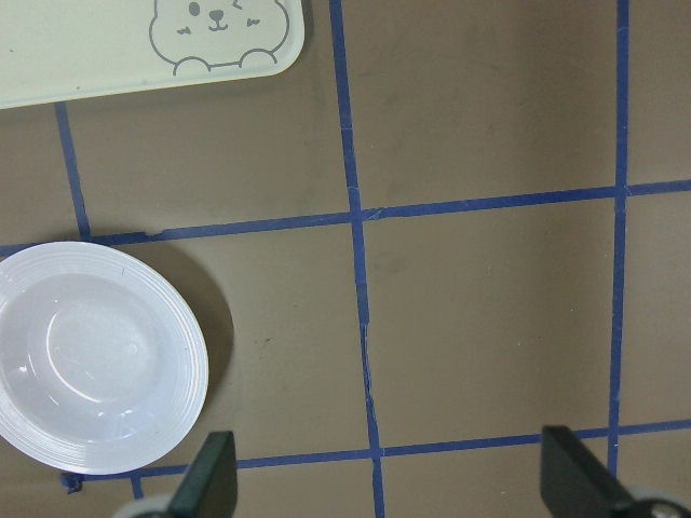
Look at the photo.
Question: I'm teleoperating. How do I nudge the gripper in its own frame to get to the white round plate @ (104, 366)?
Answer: Left 9.7 in / down 2.9 in / forward 12.3 in.

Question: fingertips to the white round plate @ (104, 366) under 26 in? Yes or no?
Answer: Yes.

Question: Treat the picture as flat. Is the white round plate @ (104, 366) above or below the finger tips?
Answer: Above.

